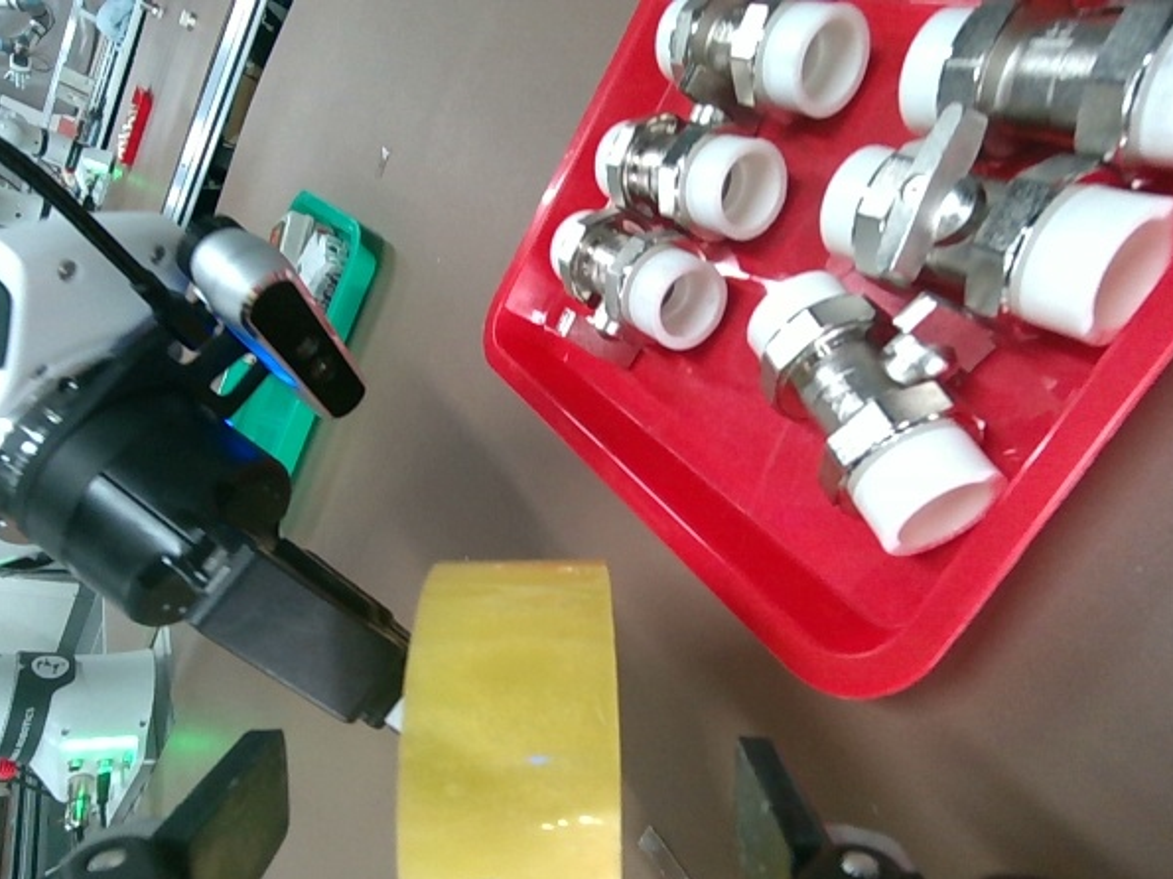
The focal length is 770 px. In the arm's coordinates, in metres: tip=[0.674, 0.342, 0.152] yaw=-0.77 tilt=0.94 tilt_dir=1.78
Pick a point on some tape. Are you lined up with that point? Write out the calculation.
Tape: at (509, 749)
Going straight down, the gripper lands at: (527, 753)
Gap right in the image ≈ -0.004 m
Gap up in the image ≈ 0.001 m
Image right, in the arm's axes = (cos(yaw), sin(yaw)) = (cos(-0.77), sin(-0.77)) = (0.718, -0.696)
Image up, in the arm's axes = (-sin(yaw), cos(yaw)) = (0.696, 0.718)
Move = gap right * image right + gap up * image up = -0.004 * (0.718, -0.696) + 0.001 * (0.696, 0.718) = (-0.002, 0.004) m
Goal = tip + move = (0.674, 0.342) + (-0.002, 0.004) = (0.672, 0.346) m
Distance to move = sqrt((-0.002)^2 + 0.004^2) = 0.004 m
Lined up (within 0.02 m)? 0.004 < 0.02, so yes
